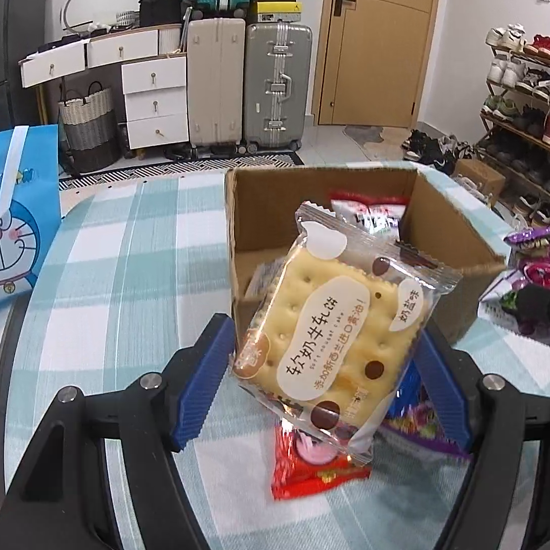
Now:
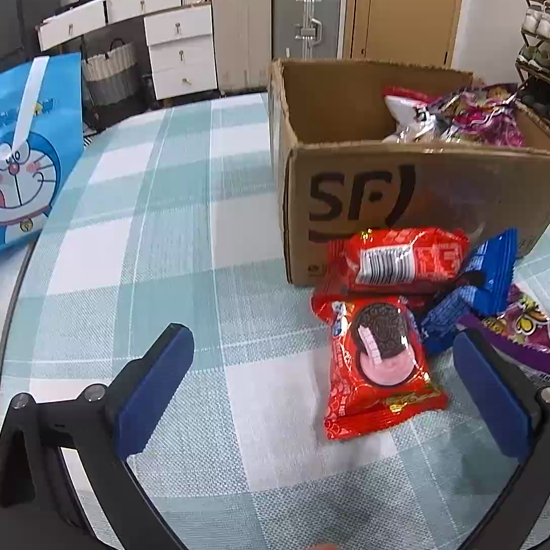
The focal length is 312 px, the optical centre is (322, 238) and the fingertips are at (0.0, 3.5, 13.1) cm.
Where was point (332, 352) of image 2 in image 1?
[275, 437]
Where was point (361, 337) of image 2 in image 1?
[296, 429]
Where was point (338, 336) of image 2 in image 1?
[279, 426]
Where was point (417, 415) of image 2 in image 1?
[345, 484]
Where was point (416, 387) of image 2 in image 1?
[342, 465]
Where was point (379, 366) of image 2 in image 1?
[311, 449]
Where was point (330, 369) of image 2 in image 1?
[275, 449]
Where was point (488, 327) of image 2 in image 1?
[397, 426]
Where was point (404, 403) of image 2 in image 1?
[332, 475]
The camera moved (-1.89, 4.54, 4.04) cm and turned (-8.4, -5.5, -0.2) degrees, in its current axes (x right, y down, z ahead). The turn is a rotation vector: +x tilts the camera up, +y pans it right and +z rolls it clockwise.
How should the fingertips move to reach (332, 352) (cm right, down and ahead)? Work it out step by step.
Same point in image 1: (275, 437)
Lens distortion: too large to triangulate
Estimated depth ≈ 15.3 cm
Right of the camera ≈ 0.5 cm
Down from the camera ≈ 5.9 cm
Offset = (right, down, depth) - fingertips = (0.5, 5.9, 15.3) - (0.0, 3.5, 13.1) = (0.5, 2.4, 2.2) cm
Would the fingertips close on that exact spot? no
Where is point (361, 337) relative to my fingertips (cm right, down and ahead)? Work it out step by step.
Same point in image 1: (296, 429)
Lens distortion: too large to triangulate
Estimated depth ≈ 15.0 cm
Right of the camera ≈ 1.9 cm
Down from the camera ≈ 5.0 cm
Offset = (right, down, depth) - fingertips = (1.9, 5.0, 15.0) - (0.0, 3.5, 13.1) = (1.9, 1.5, 1.9) cm
Would the fingertips close on that exact spot? no
